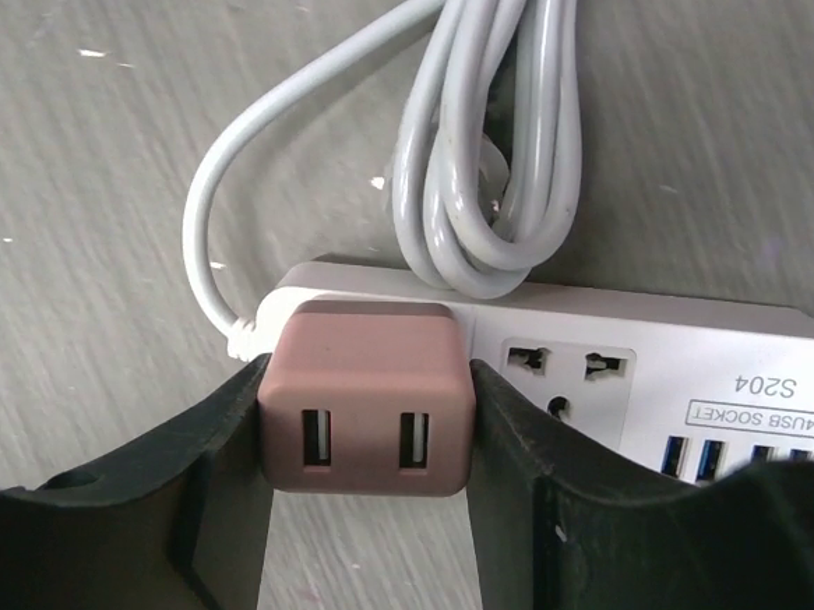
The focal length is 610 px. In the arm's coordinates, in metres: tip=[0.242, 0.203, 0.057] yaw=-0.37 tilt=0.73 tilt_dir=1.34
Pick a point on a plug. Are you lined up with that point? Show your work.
Plug: pixel (365, 394)
Spot straight below the gripper: (368, 370)
Gap right in the image ≈ 0.005 m
Gap up in the image ≈ 0.005 m (measured in the arm's xy plane; from this camera angle, the point appears below the landing spot)
Image right, in the arm's axes = (cos(yaw), sin(yaw)) = (cos(-0.37), sin(-0.37)) = (0.932, -0.362)
Image up, in the arm's axes = (-sin(yaw), cos(yaw)) = (0.362, 0.932)
Move = gap right * image right + gap up * image up = 0.005 * (0.932, -0.362) + 0.005 * (0.362, 0.932) = (0.006, 0.003) m
New position = tip + move = (0.242, 0.203) + (0.006, 0.003) = (0.248, 0.206) m
Length of the move = sqrt(0.006^2 + 0.003^2) = 0.007 m
Lined up (within 0.02 m)? 0.007 < 0.02, so yes
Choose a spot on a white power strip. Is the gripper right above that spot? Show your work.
White power strip: pixel (707, 384)
Spot straight below the gripper: (368, 370)
Gap right in the image ≈ 0.084 m
Gap up in the image ≈ -0.005 m
Image right, in the arm's axes = (cos(yaw), sin(yaw)) = (cos(-0.37), sin(-0.37)) = (0.932, -0.362)
Image up, in the arm's axes = (-sin(yaw), cos(yaw)) = (0.362, 0.932)
Move = gap right * image right + gap up * image up = 0.084 * (0.932, -0.362) + (-0.005) * (0.362, 0.932) = (0.076, -0.035) m
New position = tip + move = (0.242, 0.203) + (0.076, -0.035) = (0.318, 0.168) m
Length of the move = sqrt(0.076^2 + (-0.035)^2) = 0.084 m
Lined up (within 0.02 m)? 0.084 >= 0.02, so no
